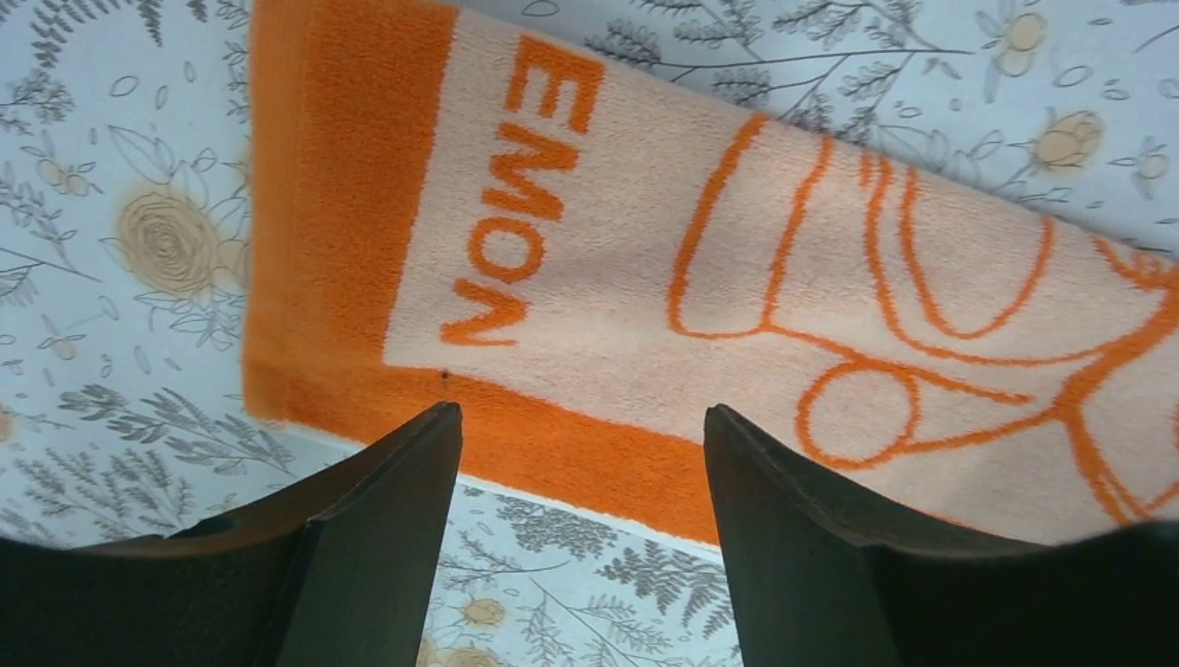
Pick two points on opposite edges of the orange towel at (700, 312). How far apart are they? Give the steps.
True size ≈ 16.5 cm
Endpoints: (641, 522), (756, 115)
Size in pixels = √((756 − 641)² + (522 − 115)²) = 423 px
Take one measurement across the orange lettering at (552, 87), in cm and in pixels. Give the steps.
True size ≈ 2.0 cm
Endpoints: (543, 116), (564, 51)
Size in pixels = √((564 − 543)² + (116 − 51)²) = 68 px
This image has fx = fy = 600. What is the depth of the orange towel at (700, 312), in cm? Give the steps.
Depth = focal length × true size / size in pixels = 600 × 16.5 / 423 = 23.4 cm
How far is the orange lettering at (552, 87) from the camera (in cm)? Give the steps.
Depth = focal length × true size / size in pixels = 600 × 2.0 / 68 = 17.6 cm
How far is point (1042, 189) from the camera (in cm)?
19.8
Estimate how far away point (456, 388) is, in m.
0.23
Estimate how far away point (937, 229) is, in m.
0.20
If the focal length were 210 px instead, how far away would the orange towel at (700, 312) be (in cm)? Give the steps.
Depth = focal length × true size / size in pixels = 210 × 16.5 / 423 = 8.2 cm
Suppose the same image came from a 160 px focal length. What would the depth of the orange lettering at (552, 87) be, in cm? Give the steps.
Depth = focal length × true size / size in pixels = 160 × 2.0 / 68 = 4.7 cm
